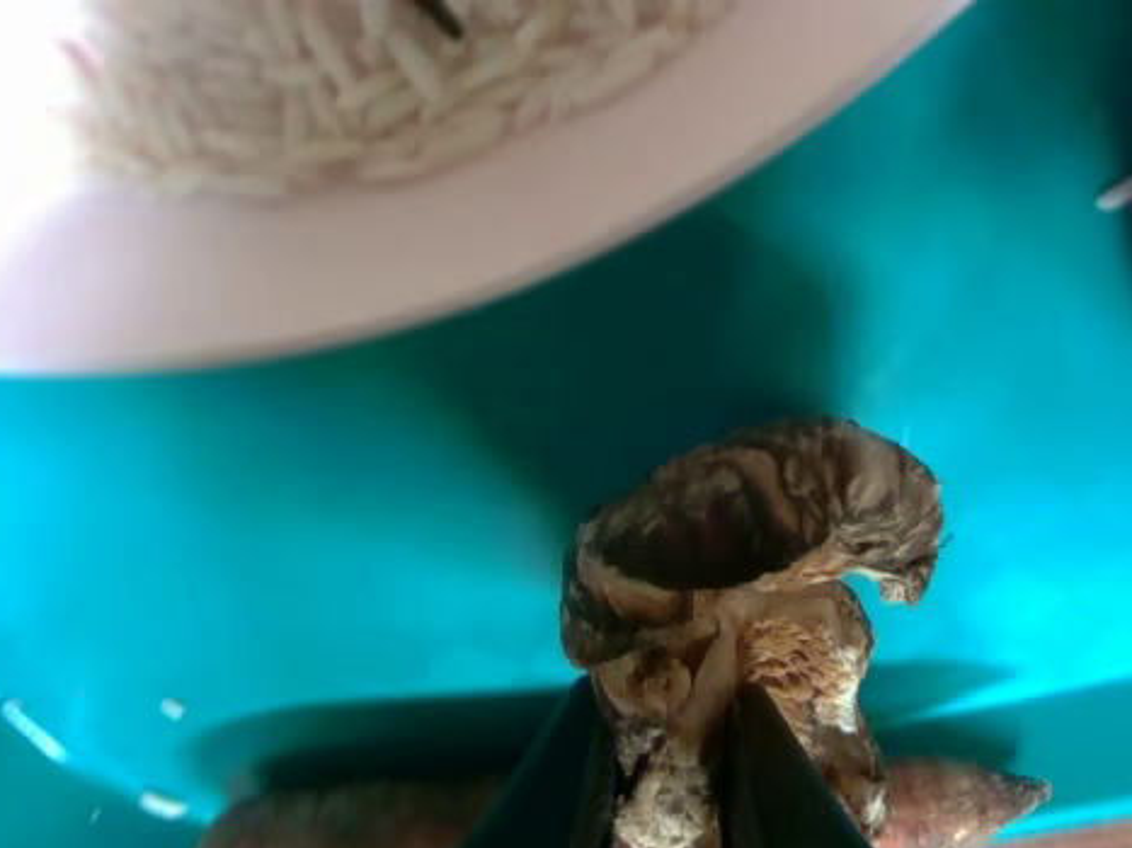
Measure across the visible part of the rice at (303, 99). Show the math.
True size ≈ 4.5 cm
Edge pixels: (76, 99), (612, 99)
Size in the image = 612 - 76 = 536 px
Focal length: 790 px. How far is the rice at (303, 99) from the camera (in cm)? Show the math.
Distance from the camera = focal length · true size / size in the image = 790 · 4.5 / 536 = 6.6 cm
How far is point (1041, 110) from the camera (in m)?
0.08
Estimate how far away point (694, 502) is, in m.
0.08
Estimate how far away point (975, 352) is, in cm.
9.2
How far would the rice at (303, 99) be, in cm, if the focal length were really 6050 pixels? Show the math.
Distance from the camera = focal length · true size / size in the image = 6050 · 4.5 / 536 = 50.8 cm
